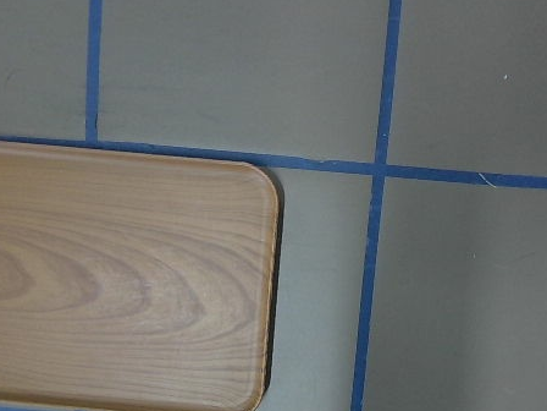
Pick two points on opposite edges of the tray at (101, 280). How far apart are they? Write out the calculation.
Actual span ≈ 22.5 cm
Opposite edges: (84, 408), (107, 152)
Span in the image = sqrt((107 - 84)^2 + (408 - 152)^2) = 257 px
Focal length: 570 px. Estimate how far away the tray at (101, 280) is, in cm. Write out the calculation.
Distance from the camera = focal length * actual span / span in the image = 570 * 22.5 / 257 = 49.9 cm
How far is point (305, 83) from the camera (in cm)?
46.9
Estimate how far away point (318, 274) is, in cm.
48.6
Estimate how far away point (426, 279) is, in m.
0.49
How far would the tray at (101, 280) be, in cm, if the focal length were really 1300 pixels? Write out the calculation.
Distance from the camera = focal length * actual span / span in the image = 1300 * 22.5 / 257 = 113.8 cm
